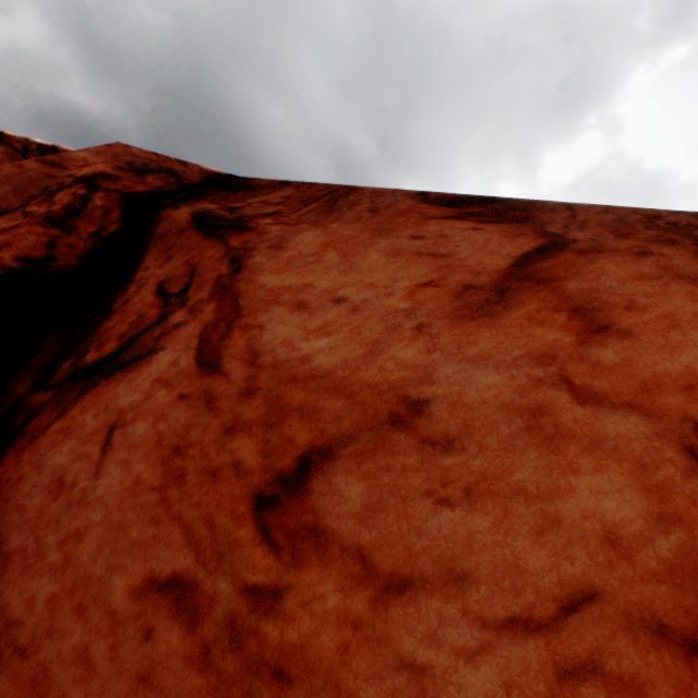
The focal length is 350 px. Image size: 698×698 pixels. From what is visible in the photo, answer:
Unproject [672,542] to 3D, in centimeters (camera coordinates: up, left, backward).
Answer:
(-104, -174, -187)

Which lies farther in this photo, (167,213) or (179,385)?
(167,213)

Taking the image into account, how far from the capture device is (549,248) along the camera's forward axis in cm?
337

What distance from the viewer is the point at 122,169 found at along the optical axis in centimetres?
504

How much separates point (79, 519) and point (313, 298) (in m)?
2.75

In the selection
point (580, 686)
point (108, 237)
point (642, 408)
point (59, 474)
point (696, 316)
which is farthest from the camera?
point (108, 237)

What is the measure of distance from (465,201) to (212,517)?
166 inches

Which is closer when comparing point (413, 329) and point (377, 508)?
point (377, 508)

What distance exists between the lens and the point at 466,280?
3279 mm

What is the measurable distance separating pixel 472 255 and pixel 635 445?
2.08 m

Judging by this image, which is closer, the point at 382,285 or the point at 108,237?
the point at 382,285

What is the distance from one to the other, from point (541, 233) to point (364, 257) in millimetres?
1801

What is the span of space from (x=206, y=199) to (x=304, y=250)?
2126 mm

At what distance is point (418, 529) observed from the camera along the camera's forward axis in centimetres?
210

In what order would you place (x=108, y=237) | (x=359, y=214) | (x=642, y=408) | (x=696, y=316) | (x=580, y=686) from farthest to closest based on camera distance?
(x=108, y=237), (x=359, y=214), (x=696, y=316), (x=642, y=408), (x=580, y=686)

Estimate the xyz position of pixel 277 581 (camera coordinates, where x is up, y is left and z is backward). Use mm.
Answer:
(-1441, 442, -2160)

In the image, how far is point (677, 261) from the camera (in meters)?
3.02

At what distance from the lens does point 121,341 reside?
4.05 meters

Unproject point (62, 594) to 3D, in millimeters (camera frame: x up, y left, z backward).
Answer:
(-1826, 2126, -2592)

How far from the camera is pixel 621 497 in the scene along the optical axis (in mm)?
2033

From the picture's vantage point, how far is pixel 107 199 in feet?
15.0

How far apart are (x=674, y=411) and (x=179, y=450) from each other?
363cm

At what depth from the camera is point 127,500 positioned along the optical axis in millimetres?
2844
